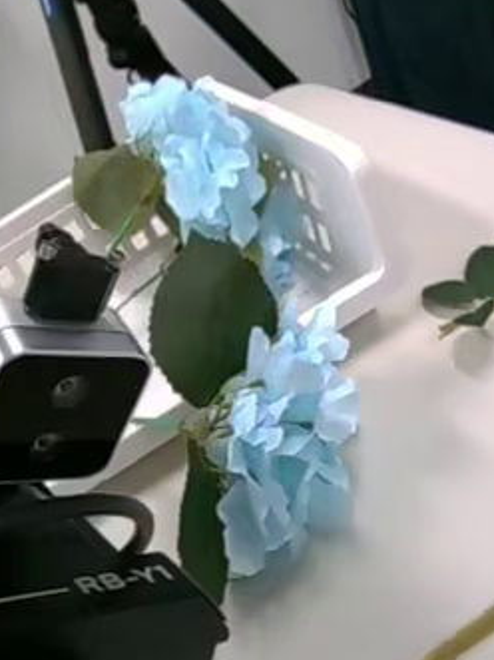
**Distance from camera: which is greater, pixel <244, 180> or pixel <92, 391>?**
Pixel <244, 180>

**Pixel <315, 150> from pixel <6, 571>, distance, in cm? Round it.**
Roughly 43 cm

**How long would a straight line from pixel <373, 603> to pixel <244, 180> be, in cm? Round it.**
Roughly 32 cm

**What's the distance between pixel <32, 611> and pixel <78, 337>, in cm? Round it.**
Roughly 7 cm

